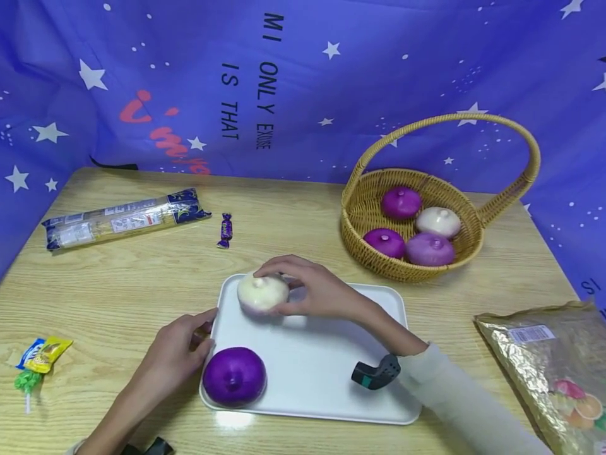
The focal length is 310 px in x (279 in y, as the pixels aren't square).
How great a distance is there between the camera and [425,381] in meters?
0.37

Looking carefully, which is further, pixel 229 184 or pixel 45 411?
pixel 229 184

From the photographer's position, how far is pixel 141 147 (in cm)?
55.4

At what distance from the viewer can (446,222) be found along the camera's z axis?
1.949 feet

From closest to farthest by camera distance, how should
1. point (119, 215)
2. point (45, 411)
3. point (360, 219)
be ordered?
point (45, 411)
point (119, 215)
point (360, 219)

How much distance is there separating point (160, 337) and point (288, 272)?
0.619 ft

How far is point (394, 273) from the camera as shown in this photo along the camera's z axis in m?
0.54

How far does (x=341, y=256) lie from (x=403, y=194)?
181 mm

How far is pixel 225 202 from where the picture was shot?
64.1 cm

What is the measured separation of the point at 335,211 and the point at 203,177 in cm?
30.3

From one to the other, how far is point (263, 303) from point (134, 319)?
0.21 metres

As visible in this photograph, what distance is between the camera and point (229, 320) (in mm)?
482

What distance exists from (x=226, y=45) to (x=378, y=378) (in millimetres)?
521

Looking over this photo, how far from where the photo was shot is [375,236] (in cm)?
55.3

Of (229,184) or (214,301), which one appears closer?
(214,301)

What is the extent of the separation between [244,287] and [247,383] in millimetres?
136

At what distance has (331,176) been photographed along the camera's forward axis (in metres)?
0.69

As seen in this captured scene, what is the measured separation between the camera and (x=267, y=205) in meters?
0.65

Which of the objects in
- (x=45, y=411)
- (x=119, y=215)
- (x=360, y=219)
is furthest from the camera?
(x=360, y=219)

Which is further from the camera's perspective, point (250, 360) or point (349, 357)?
point (349, 357)

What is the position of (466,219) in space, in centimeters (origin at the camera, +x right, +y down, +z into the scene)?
(31.0, -1.7, 61.0)

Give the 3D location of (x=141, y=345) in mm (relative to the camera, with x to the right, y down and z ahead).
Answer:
(-240, 194, 447)

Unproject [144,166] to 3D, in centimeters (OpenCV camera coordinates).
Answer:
(-34.6, -14.9, 65.8)
